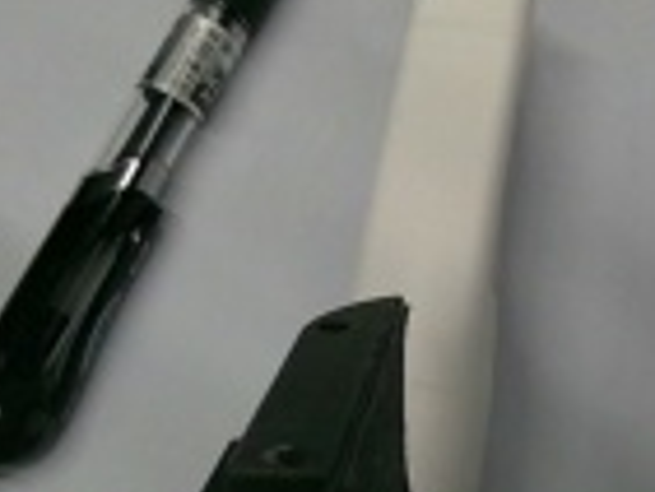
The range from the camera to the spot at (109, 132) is 7.3 in.
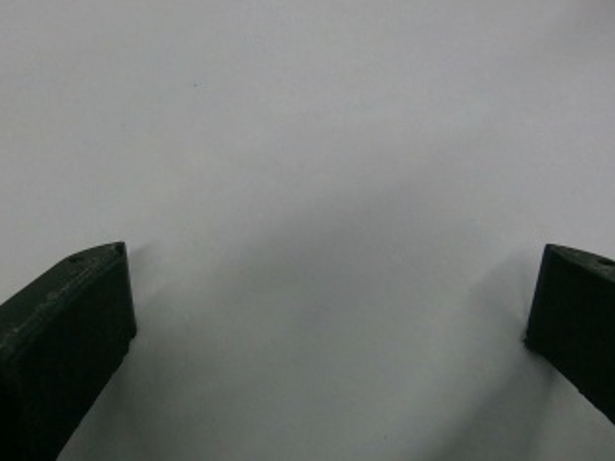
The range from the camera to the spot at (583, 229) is 4.4 in.
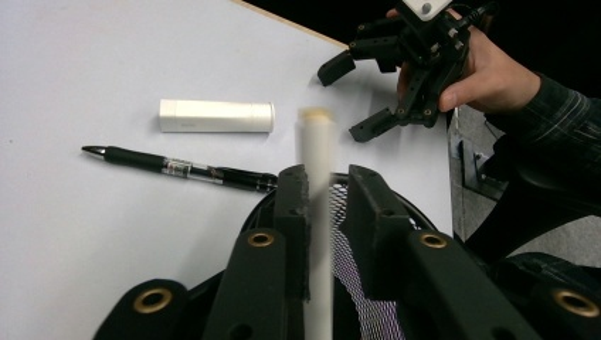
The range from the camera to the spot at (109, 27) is 11.9 in.
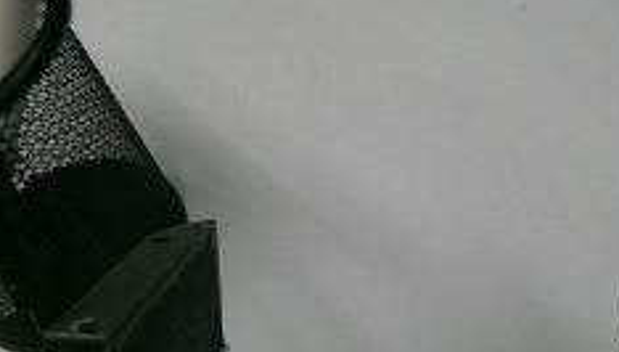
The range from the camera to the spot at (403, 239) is 8.0 in.
